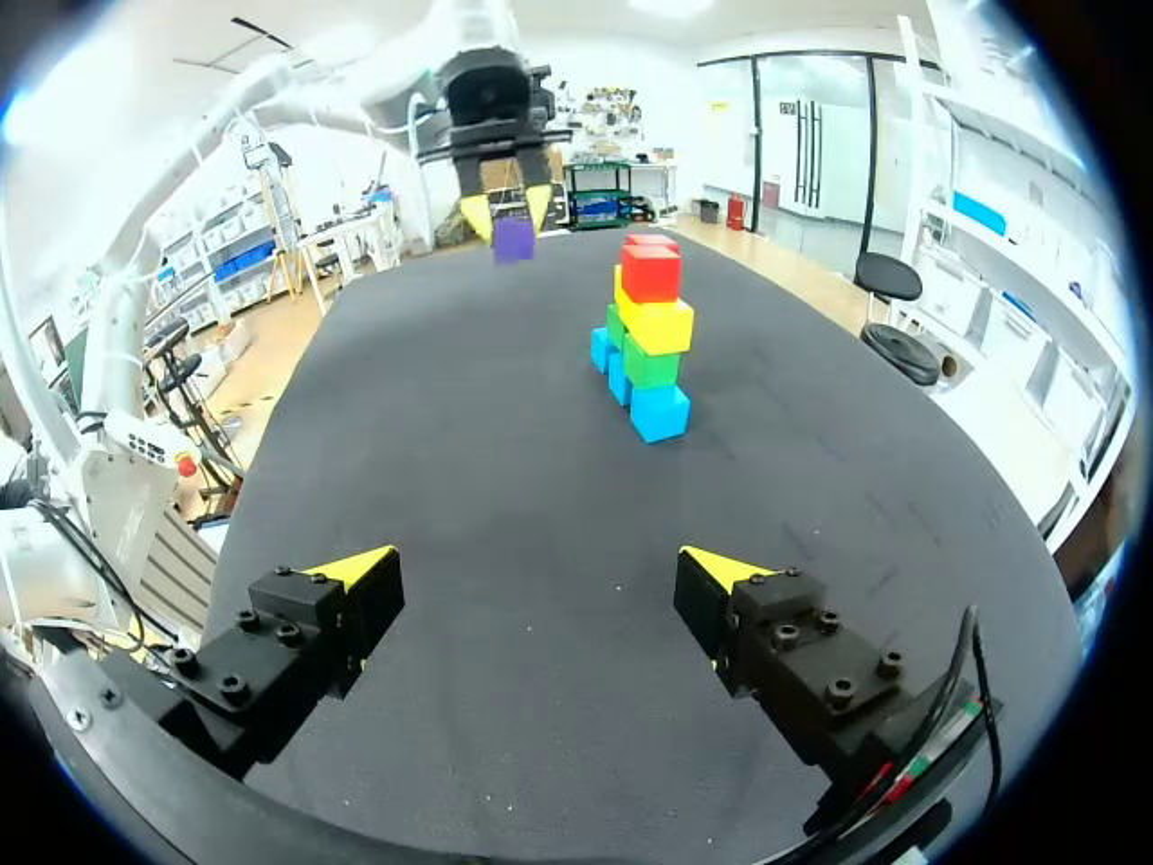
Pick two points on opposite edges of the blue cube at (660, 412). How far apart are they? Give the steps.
Physical size ~ 3.4 cm
Edges: (658, 388), (663, 438)
Size in pixels = sqrt((663 - 658)**2 + (438 - 388)**2) = 50 px
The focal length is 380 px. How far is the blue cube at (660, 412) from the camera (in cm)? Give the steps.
Distance = focal length * physical size / size in pixels = 380 * 3.4 / 50 = 25.8 cm
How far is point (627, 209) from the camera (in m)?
3.766
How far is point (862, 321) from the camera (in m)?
1.992
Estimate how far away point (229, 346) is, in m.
2.191
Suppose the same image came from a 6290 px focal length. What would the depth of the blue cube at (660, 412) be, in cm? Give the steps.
Distance = focal length * physical size / size in pixels = 6290 * 3.4 / 50 = 427.7 cm
